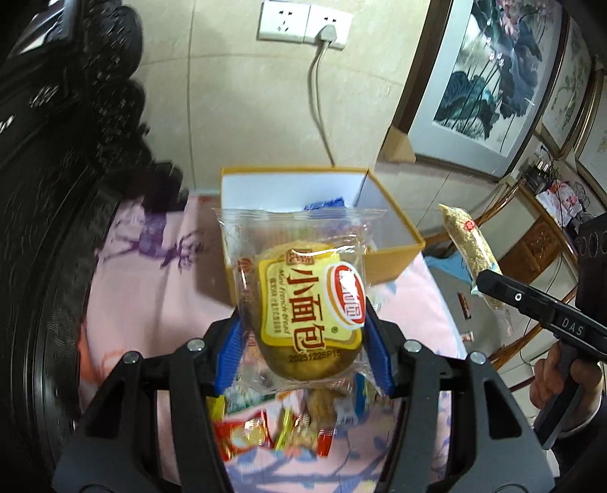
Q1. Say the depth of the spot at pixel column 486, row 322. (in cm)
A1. roughly 69.8 centimetres

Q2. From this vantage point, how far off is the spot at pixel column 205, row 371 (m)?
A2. roughly 0.066 metres

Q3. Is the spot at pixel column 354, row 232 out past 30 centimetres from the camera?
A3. no

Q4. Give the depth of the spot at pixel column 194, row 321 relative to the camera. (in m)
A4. roughly 0.329 metres

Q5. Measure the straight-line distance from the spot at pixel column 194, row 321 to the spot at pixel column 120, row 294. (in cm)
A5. roughly 16.0 centimetres

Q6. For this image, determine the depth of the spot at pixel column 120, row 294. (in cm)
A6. roughly 31.8 centimetres

